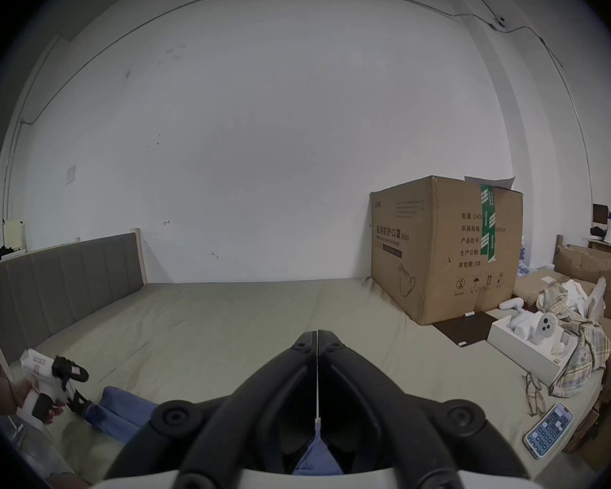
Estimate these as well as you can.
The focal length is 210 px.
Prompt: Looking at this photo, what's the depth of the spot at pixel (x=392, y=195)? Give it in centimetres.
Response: 84.3 cm.

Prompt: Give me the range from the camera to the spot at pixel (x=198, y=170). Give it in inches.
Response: 42.7 in.

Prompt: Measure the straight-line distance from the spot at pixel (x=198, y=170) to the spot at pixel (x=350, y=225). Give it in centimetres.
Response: 96.5 cm.

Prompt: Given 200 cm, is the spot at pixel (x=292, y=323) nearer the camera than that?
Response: Yes.

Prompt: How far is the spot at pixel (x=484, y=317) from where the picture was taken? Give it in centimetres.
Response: 53.7 cm.

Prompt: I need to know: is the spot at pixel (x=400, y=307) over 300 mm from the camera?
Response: Yes.

